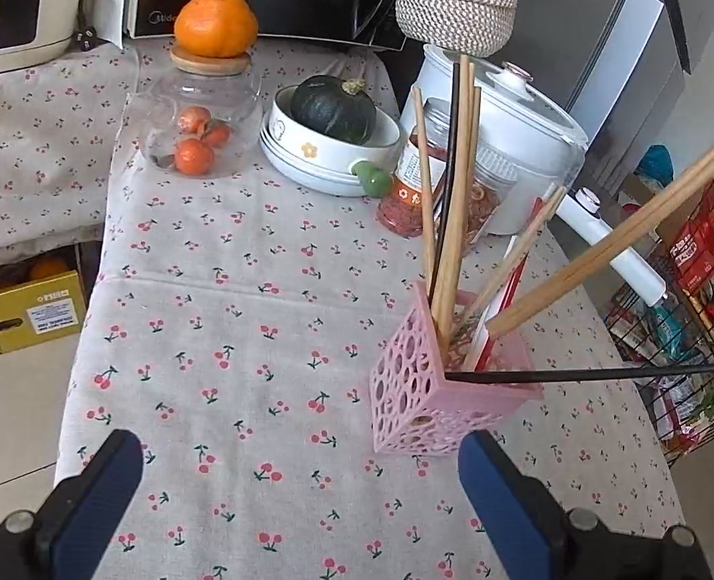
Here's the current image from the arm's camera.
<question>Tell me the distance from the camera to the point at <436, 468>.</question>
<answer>27.9 cm</answer>
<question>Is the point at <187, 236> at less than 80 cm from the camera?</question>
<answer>yes</answer>
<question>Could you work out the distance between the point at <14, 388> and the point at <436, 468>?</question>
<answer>59.0 cm</answer>
